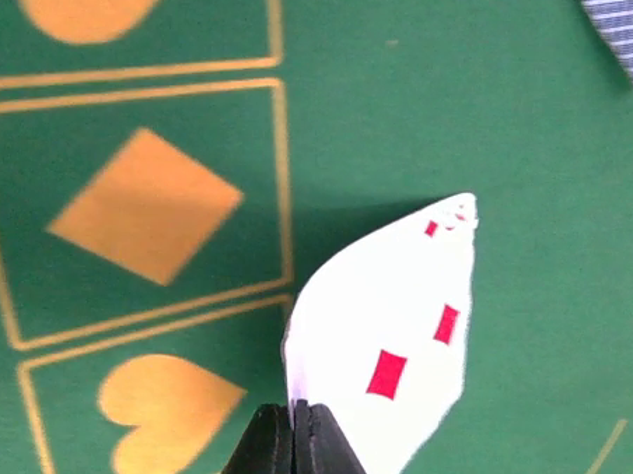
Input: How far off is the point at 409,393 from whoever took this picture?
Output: About 143 mm.
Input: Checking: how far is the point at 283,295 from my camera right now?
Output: About 120 mm.
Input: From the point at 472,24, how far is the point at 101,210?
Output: About 89 mm.
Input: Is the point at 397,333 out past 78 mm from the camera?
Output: Yes.
